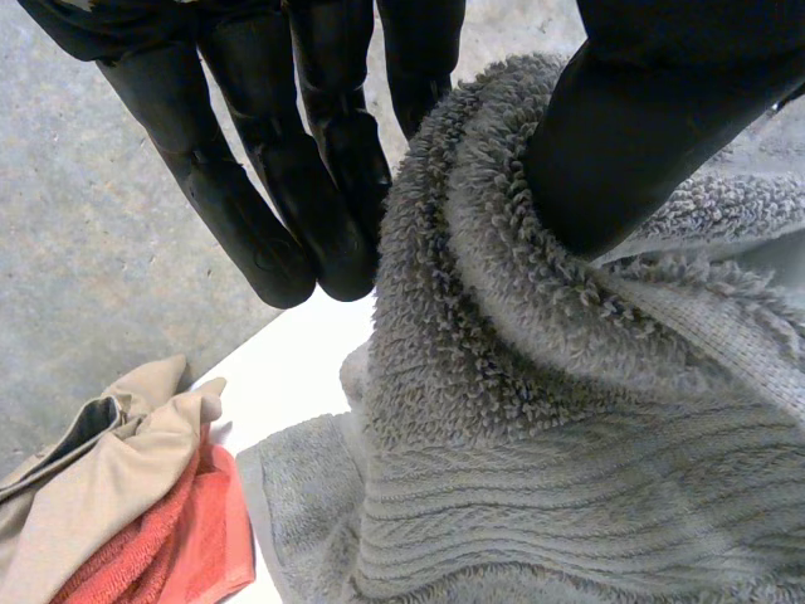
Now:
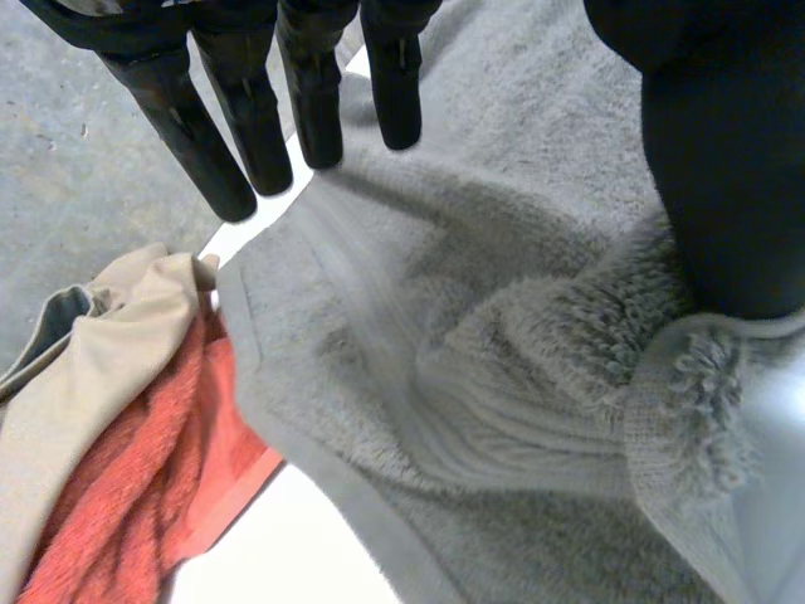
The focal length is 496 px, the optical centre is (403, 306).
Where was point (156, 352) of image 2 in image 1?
[159, 485]
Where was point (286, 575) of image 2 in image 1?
out of view
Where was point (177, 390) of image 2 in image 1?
[165, 515]
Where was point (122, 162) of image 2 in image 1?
[172, 287]
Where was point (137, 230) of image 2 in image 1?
[167, 341]
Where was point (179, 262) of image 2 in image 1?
[191, 401]
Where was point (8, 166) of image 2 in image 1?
[86, 277]
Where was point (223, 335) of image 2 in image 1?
[212, 470]
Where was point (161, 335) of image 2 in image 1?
[166, 470]
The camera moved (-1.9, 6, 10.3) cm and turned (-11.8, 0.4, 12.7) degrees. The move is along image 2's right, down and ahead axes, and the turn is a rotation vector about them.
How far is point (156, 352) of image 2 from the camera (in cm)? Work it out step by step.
In image 1: (159, 485)
Lens distortion: small
Without the rotation = (159, 485) rotated by (11.8, -0.4, -12.7) degrees = (201, 423)
Disparity in y = 423 − 352 = 71 px
Pixels from centre = 423 − 306 = 117 px
Depth = (focal length × move down − pixels from centre × move ahead) / disparity = (496 × 6 − 117 × 10.3) / 71 = (2976 − 1205.1) / 71 = 1770.9 / 71 = 24.9 cm
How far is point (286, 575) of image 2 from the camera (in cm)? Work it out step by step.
In image 1: out of view, so can't triangulate
Depth by eye ≈ 18.5 cm
